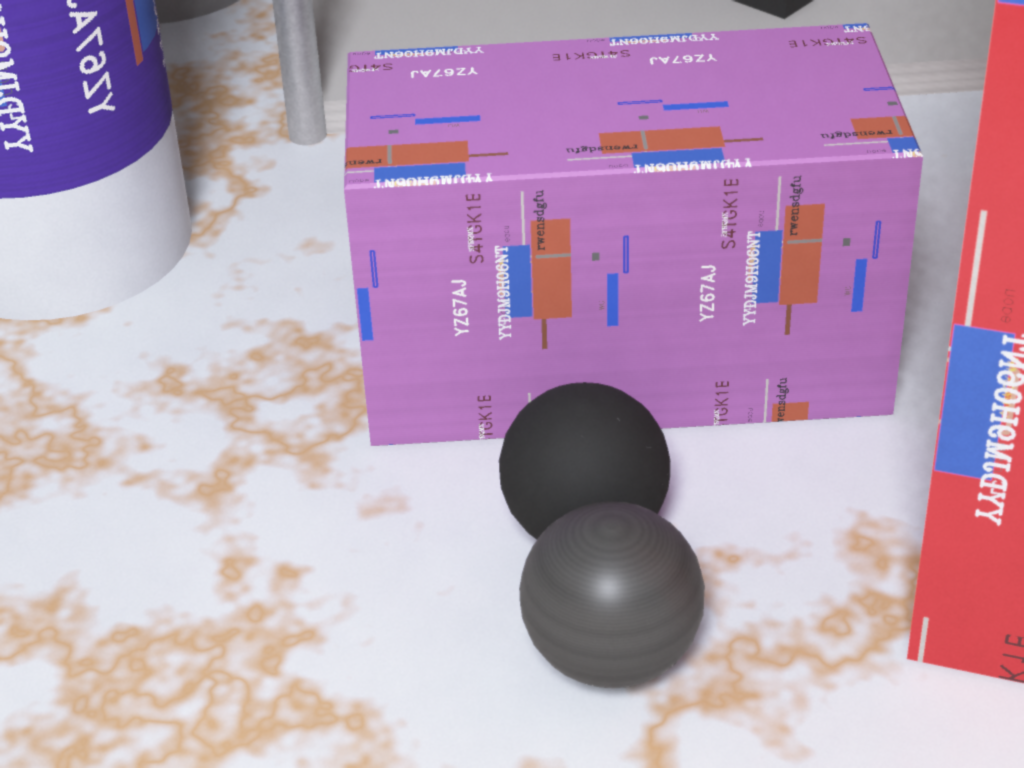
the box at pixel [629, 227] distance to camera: 0.448 metres
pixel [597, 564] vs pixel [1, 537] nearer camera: Pixel [597, 564]
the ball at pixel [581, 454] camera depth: 0.427 metres
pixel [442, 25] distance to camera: 0.634 metres
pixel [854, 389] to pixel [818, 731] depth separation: 0.074 metres
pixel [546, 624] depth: 0.401 metres
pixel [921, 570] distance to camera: 0.405 metres
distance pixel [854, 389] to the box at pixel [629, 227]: 0.077 metres
